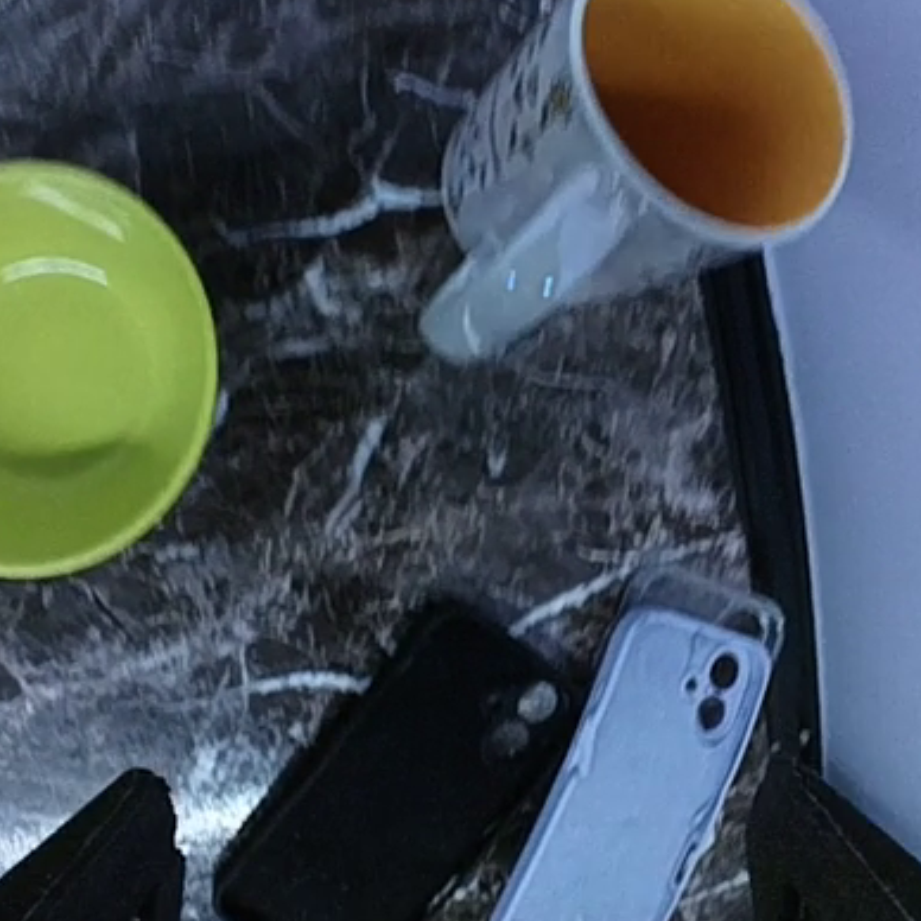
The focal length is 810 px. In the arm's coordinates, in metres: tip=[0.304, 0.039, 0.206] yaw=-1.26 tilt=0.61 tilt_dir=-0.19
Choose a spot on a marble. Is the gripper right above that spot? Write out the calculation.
Marble: at (257, 27)
Where the gripper would land: (299, 605)
Gap right in the picture ~ -0.022 m
Gap up in the picture ~ 0.207 m
Picture right, in the arm's axes = (cos(yaw), sin(yaw)) = (cos(-1.26), sin(-1.26)) = (0.306, -0.952)
Picture up, in the arm's axes = (-sin(yaw), cos(yaw)) = (0.952, 0.306)
Move = gap right * picture right + gap up * picture up = -0.022 * (0.306, -0.952) + 0.207 * (0.952, 0.306) = (0.190, 0.084) m
New position = tip + move = (0.304, 0.039) + (0.190, 0.084) = (0.494, 0.123) m
Distance to move = sqrt(0.190**2 + 0.084**2) = 0.208 m
Lined up (within 0.02 m)? 0.208 >= 0.02, so no
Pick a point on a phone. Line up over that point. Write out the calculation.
Phone: at (369, 827)
Where the gripper would land: (299, 605)
Gap right in the picture ~ 0.023 m
Gap up in the picture ~ -0.086 m
Picture right, in the arm's axes = (cos(yaw), sin(yaw)) = (cos(-1.26), sin(-1.26)) = (0.306, -0.952)
Picture up, in the arm's axes = (-sin(yaw), cos(yaw)) = (0.952, 0.306)
Move = gap right * picture right + gap up * picture up = 0.023 * (0.306, -0.952) + (-0.086) * (0.952, 0.306) = (-0.075, -0.048) m
New position = tip + move = (0.304, 0.039) + (-0.075, -0.048) = (0.229, -0.009) m
Distance to move = sqrt((-0.075)**2 + (-0.048)**2) = 0.089 m
Already lined up (within 0.02 m)? 0.089 >= 0.02, so no
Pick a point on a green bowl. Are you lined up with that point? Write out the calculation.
Green bowl: at (24, 359)
Where the gripper would land: (299, 605)
Gap right in the picture ~ -0.092 m
Gap up in the picture ~ 0.080 m
Picture right, in the arm's axes = (cos(yaw), sin(yaw)) = (cos(-1.26), sin(-1.26)) = (0.306, -0.952)
Picture up, in the arm's axes = (-sin(yaw), cos(yaw)) = (0.952, 0.306)
Move = gap right * picture right + gap up * picture up = -0.092 * (0.306, -0.952) + 0.080 * (0.952, 0.306) = (0.048, 0.112) m
New position = tip + move = (0.304, 0.039) + (0.048, 0.112) = (0.352, 0.151) m
Distance to move = sqrt(0.048**2 + 0.112**2) = 0.122 m
Lined up (within 0.02 m)? 0.122 >= 0.02, so no
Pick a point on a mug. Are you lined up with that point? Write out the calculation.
Mug: at (663, 134)
Where the gripper would land: (299, 605)
Gap right in the picture ~ 0.123 m
Gap up in the picture ~ 0.166 m
Picture right, in the arm's axes = (cos(yaw), sin(yaw)) = (cos(-1.26), sin(-1.26)) = (0.306, -0.952)
Picture up, in the arm's axes = (-sin(yaw), cos(yaw)) = (0.952, 0.306)
Move = gap right * picture right + gap up * picture up = 0.123 * (0.306, -0.952) + 0.166 * (0.952, 0.306) = (0.196, -0.066) m
New position = tip + move = (0.304, 0.039) + (0.196, -0.066) = (0.500, -0.027) m
Distance to move = sqrt(0.196**2 + (-0.066)**2) = 0.207 m
Lined up (within 0.02 m)? 0.207 >= 0.02, so no
